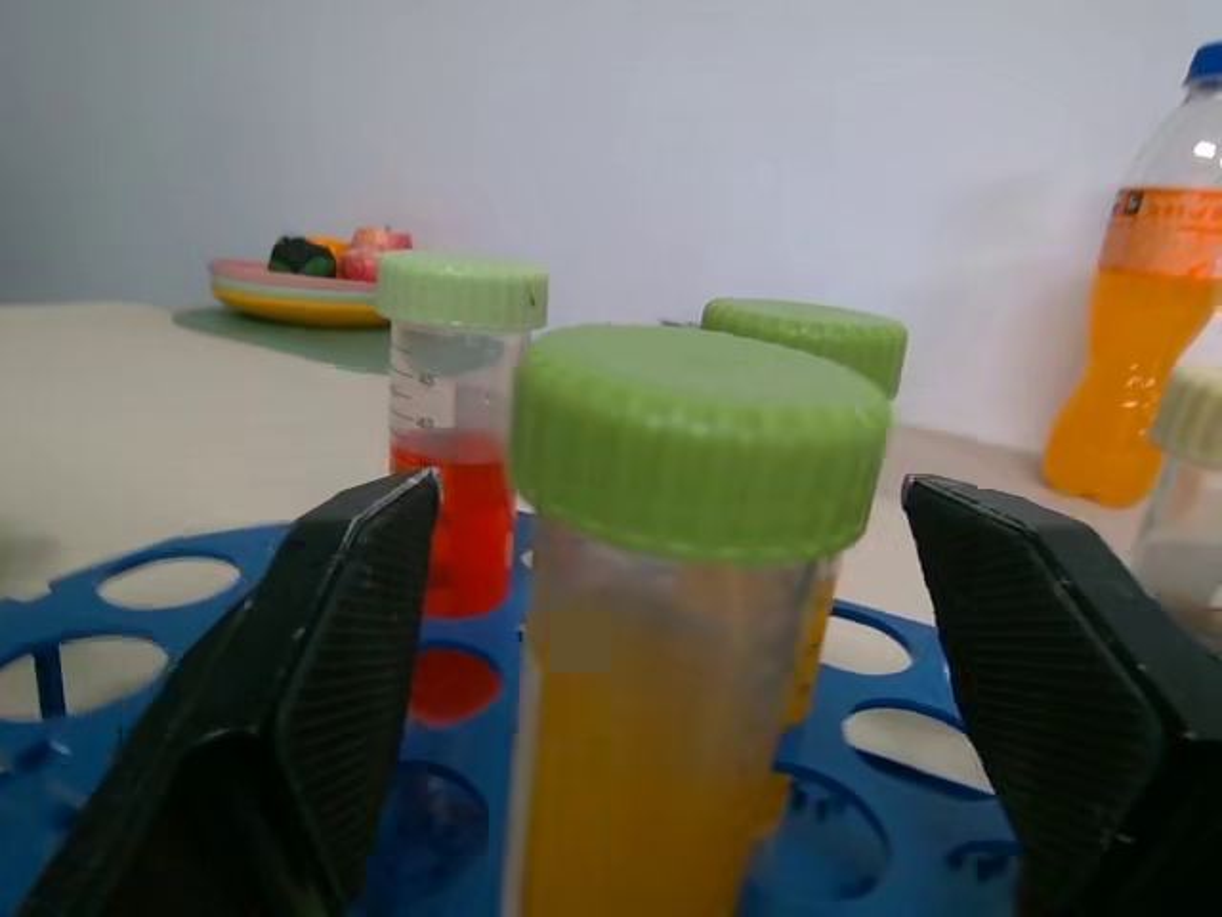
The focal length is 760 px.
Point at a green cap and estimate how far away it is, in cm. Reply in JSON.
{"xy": [684, 444], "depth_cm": 5.2}
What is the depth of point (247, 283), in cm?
64.1
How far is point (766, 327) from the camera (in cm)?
11.1
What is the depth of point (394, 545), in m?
0.080
